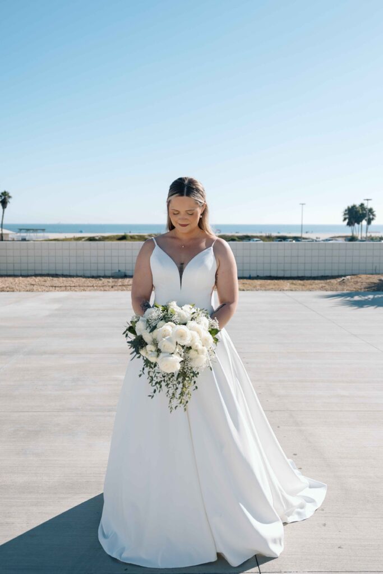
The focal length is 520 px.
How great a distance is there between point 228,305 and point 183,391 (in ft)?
1.92

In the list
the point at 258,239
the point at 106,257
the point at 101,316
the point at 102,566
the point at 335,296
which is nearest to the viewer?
the point at 102,566

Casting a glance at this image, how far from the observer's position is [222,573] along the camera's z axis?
8.00 feet

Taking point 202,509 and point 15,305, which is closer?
point 202,509

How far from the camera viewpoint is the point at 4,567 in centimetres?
248

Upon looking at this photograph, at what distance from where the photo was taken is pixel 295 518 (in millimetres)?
2889

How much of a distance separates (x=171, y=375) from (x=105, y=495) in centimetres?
87

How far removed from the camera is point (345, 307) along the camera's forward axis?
10.2 meters

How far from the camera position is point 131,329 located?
2.55m

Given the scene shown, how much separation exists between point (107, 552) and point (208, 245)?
1.67 metres

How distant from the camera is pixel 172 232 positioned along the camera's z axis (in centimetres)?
299

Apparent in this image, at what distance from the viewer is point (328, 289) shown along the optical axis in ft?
41.9

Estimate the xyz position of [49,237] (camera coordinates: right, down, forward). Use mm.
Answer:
(-16360, -5658, 60125)

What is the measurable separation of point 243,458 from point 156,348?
2.49 feet

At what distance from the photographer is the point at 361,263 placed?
583 inches

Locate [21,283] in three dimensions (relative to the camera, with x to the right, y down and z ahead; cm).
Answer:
(-432, -8, 1324)

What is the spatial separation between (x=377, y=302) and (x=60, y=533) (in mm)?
9153

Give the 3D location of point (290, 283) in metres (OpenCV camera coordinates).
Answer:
(2.64, -0.10, 13.88)

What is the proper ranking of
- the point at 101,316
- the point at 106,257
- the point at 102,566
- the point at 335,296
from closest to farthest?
the point at 102,566 → the point at 101,316 → the point at 335,296 → the point at 106,257

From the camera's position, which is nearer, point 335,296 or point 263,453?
point 263,453

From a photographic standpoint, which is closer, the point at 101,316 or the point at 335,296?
the point at 101,316

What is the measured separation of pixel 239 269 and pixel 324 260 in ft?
7.95

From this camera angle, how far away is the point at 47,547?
2.65 m
